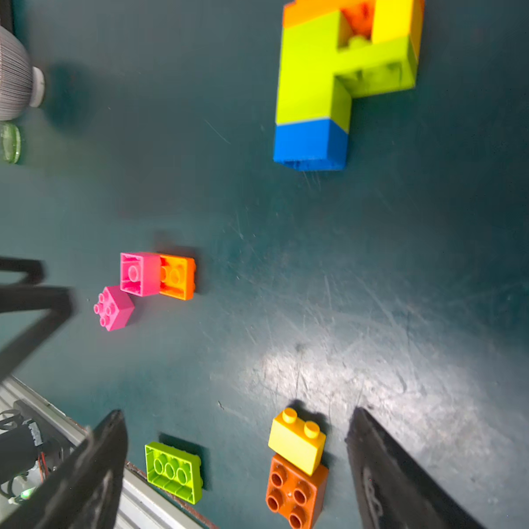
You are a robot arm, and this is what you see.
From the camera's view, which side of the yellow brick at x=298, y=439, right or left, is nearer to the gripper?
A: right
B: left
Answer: B
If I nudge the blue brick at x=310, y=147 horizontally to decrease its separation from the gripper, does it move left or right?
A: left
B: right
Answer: A
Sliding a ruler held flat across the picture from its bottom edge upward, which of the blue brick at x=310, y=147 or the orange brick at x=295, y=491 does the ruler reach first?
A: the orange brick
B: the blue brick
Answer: A
